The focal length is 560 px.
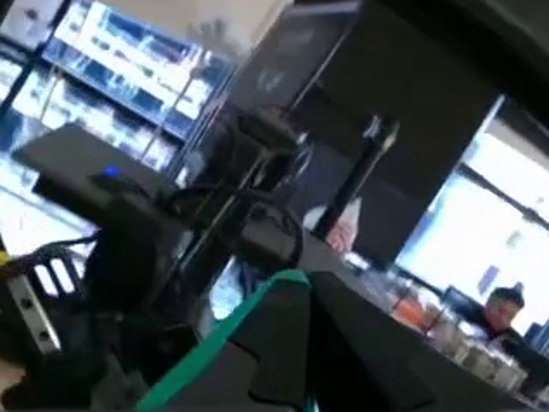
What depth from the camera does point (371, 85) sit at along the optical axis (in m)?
3.367

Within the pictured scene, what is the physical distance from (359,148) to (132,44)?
210.6 cm

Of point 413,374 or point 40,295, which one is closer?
point 413,374

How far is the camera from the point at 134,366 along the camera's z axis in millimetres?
337

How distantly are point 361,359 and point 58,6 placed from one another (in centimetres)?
339.9

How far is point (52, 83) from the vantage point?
10.708ft

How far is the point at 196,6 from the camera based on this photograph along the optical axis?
10.683 feet

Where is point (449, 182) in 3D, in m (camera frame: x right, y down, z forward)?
(1.085, -0.146, 3.526)

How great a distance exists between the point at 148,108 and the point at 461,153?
1.936 m

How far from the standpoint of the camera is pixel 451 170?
352.1 cm

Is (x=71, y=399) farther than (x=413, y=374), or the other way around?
(x=71, y=399)

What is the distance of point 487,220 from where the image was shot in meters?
3.534

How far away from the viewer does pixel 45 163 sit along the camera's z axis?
38.42 inches

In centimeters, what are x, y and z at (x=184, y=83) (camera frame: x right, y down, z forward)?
(-54.1, -73.2, 334.9)

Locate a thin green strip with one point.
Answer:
[215, 341]

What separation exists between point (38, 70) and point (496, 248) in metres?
2.979

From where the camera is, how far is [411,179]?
3.519 metres
